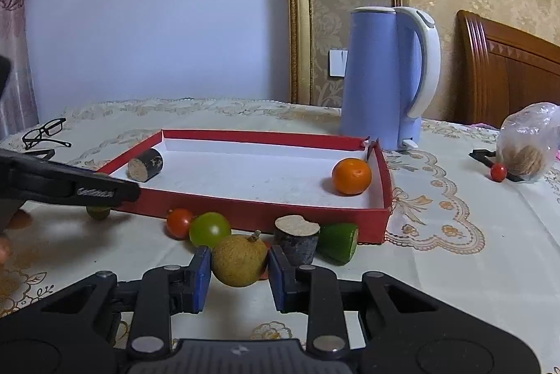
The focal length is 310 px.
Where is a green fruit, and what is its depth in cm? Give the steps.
Position in the image: (211, 227)
Edge pixels: (192, 242), (223, 217)
Size in the image = sqrt((223 - 192)**2 + (242 - 217)**2) = 40 px
Actual size ~ 3.3 cm
Depth = focal length * actual size / size in the image = 310 * 3.3 / 40 = 25.6 cm
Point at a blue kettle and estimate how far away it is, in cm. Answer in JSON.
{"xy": [392, 64], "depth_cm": 41.3}
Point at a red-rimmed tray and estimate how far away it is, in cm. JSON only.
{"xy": [250, 177], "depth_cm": 38.6}
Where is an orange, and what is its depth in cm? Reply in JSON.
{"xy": [351, 174], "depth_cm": 31.7}
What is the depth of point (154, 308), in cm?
7.1
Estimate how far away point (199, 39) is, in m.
1.08
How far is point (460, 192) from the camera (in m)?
0.32
